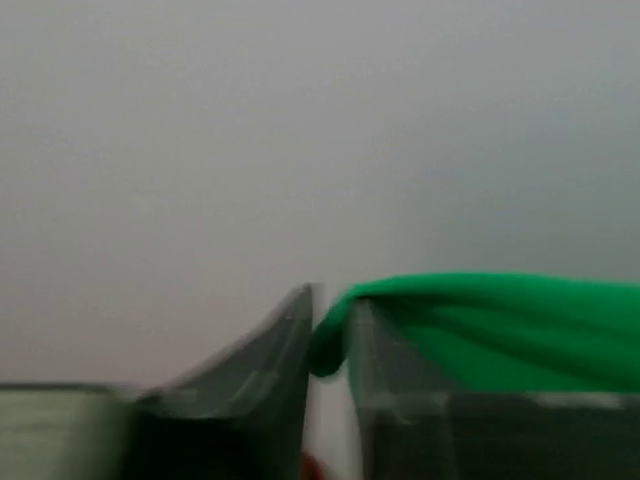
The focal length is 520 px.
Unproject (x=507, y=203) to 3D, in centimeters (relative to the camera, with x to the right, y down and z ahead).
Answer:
(6.4, -1.2, 17.5)

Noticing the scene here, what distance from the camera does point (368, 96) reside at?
6.91 inches

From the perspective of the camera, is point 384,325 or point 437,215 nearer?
point 384,325

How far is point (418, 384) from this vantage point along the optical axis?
7.9 centimetres

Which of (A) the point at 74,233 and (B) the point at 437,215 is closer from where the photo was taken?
(B) the point at 437,215

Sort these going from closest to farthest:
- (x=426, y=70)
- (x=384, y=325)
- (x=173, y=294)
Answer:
(x=384, y=325), (x=426, y=70), (x=173, y=294)

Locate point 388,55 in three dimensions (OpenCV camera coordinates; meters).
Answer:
(0.022, -0.059, 0.166)

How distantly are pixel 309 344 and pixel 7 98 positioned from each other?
19.7 cm

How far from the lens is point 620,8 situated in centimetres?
13.7

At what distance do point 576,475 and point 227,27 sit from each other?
0.597 ft

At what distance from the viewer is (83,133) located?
22.9 cm

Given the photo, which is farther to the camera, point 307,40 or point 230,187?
point 230,187

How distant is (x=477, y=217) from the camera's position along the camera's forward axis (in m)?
0.181

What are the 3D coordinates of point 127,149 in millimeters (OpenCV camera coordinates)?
(-81, -38, 225)

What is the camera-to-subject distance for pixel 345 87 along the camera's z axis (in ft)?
0.581

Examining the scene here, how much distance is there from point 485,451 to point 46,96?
24.5 centimetres

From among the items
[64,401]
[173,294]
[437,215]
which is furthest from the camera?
[173,294]

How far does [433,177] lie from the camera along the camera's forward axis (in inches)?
7.10

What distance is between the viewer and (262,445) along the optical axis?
0.067 m

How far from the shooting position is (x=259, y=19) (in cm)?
17.6

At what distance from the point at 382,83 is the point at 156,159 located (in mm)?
104

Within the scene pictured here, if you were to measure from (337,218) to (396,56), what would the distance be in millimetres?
65

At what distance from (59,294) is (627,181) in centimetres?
27.8
